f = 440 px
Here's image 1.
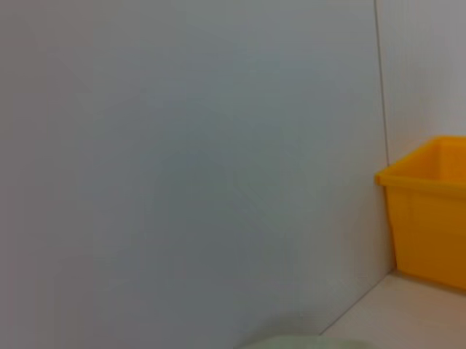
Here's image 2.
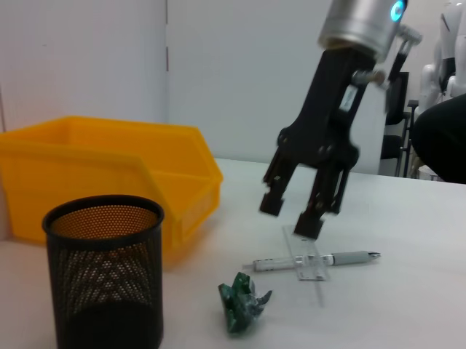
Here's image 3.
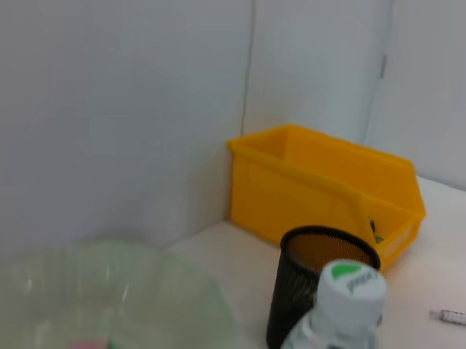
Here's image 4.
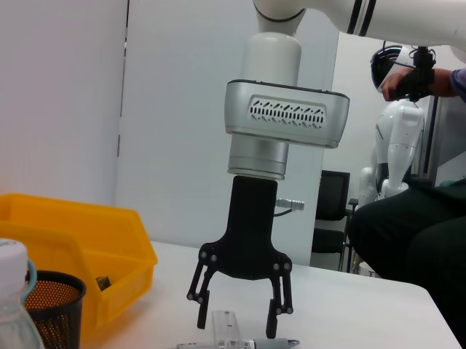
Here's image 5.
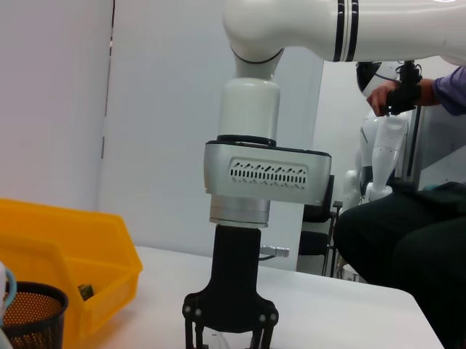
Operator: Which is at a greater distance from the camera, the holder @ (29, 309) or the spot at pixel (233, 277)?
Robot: the spot at pixel (233, 277)
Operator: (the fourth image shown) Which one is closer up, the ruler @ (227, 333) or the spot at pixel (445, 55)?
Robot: the ruler @ (227, 333)
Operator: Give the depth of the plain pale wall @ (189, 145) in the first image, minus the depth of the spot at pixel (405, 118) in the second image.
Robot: -227.2 cm
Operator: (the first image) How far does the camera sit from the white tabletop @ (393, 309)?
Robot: 43.5 cm
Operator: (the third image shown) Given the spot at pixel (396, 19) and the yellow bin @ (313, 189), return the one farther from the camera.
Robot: the spot at pixel (396, 19)
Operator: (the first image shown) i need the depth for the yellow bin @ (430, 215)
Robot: 42.7 cm
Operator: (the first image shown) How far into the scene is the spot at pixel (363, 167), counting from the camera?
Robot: 43.7 cm
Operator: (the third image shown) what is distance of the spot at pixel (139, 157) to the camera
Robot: 45.8 cm
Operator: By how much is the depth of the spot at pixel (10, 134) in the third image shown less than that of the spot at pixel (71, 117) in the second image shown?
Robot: 22.3 cm
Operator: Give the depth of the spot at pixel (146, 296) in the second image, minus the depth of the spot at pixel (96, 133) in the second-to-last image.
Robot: -49.3 cm
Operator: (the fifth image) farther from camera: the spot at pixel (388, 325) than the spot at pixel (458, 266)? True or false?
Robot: false
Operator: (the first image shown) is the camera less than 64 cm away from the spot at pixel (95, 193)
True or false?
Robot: true
